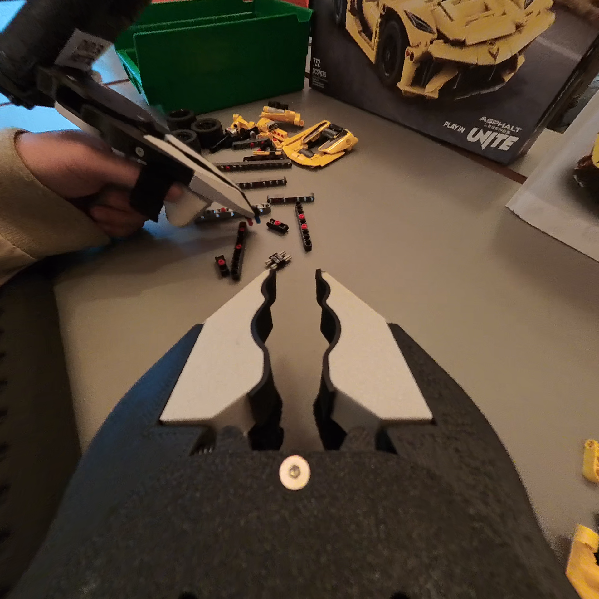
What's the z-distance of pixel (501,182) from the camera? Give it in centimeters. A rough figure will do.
32 centimeters
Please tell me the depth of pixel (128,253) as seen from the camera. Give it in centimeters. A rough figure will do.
25 centimeters
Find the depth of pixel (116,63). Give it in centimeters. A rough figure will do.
57 centimeters
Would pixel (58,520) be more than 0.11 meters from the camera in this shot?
No
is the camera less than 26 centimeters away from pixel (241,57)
No
